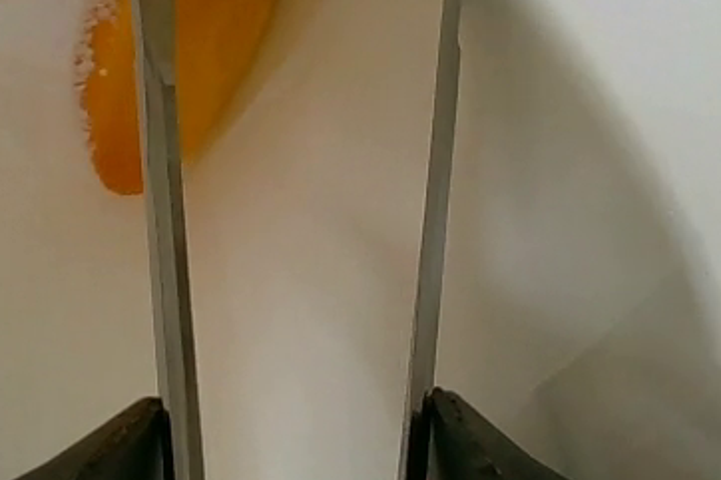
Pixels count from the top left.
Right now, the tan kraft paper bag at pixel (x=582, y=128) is 105 mm from the gripper tips.
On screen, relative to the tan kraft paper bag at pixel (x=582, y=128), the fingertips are lower.
